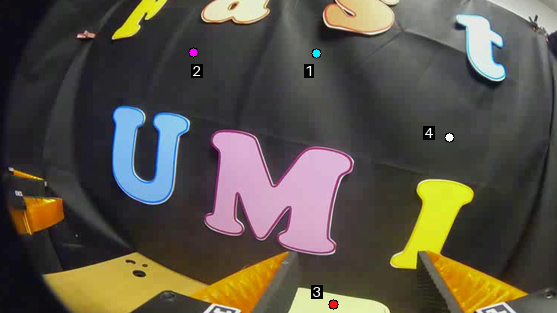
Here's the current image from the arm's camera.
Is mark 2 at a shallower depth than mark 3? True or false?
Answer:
False.
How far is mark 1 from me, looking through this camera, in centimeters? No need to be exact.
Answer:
Around 53 cm.
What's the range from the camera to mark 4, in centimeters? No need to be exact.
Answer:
Around 45 cm.
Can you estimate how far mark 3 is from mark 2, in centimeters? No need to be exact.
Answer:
Around 75 cm.
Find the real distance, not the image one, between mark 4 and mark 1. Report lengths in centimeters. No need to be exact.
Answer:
Around 40 cm.
